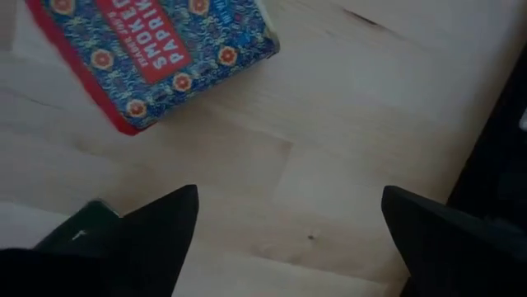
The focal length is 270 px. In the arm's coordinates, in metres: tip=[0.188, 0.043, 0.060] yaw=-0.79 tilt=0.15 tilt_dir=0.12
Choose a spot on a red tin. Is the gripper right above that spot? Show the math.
Red tin: pixel (165, 49)
Where the gripper would land: (271, 153)
Error right in the image ~ -0.050 m
Error up in the image ~ 0.058 m
Image right, in the arm's axes = (cos(yaw), sin(yaw)) = (cos(-0.79), sin(-0.79)) = (0.704, -0.710)
Image up, in the arm's axes = (-sin(yaw), cos(yaw)) = (0.710, 0.704)
Move = error right * image right + error up * image up = -0.050 * (0.704, -0.710) + 0.058 * (0.710, 0.704) = (0.006, 0.076) m
Target = tip + move = (0.188, 0.043) + (0.006, 0.076) = (0.194, 0.119) m
Distance to move = sqrt(0.006**2 + 0.076**2) = 0.076 m
Lined up (within 0.02 m)? 0.076 >= 0.02, so no
